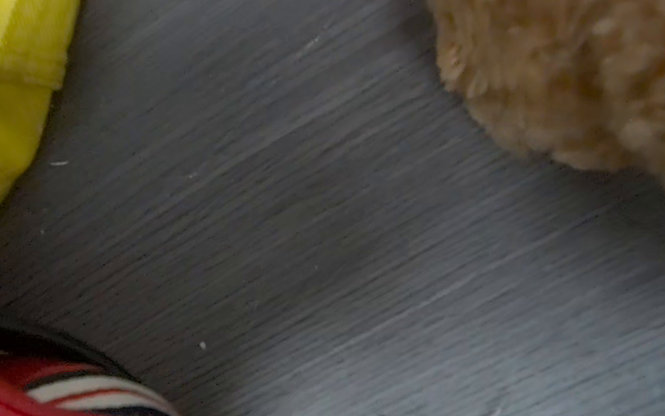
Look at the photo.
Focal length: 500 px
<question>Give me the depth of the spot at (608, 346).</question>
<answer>Close to 6 inches.</answer>
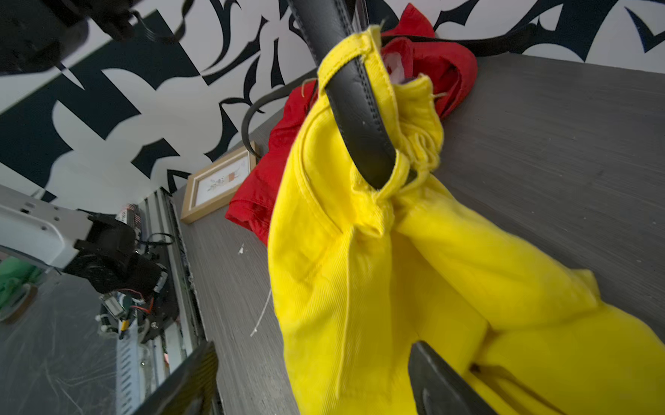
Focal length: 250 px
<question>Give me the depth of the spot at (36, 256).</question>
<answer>Close to 12 inches.</answer>
